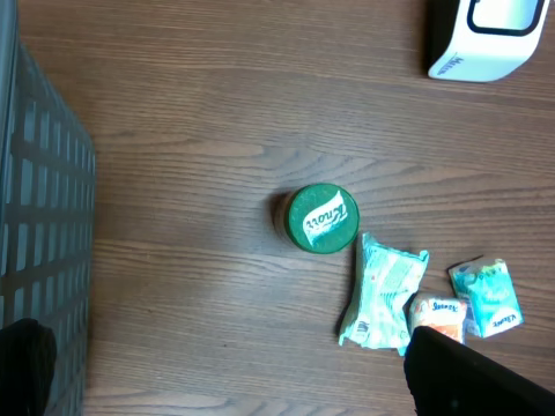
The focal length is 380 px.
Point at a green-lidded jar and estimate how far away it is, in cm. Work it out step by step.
Position in the image: (318, 217)
Edges: (316, 184), (316, 253)
Span in pixels = 253 - 184 = 69 px
Physical span: about 6.2 cm
Depth = focal length * physical span / span in pixels = 380 * 6.2 / 69 = 34.1 cm
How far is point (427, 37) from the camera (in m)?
0.437
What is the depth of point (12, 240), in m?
0.188
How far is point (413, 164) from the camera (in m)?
0.431
